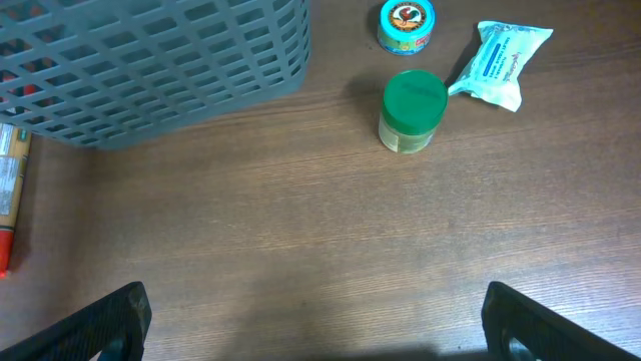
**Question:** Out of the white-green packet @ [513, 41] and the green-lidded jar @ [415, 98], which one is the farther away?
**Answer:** The white-green packet.

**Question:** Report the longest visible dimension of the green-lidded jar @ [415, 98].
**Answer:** Around 9.5 cm.

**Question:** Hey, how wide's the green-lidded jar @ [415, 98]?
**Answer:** Around 6.2 cm.

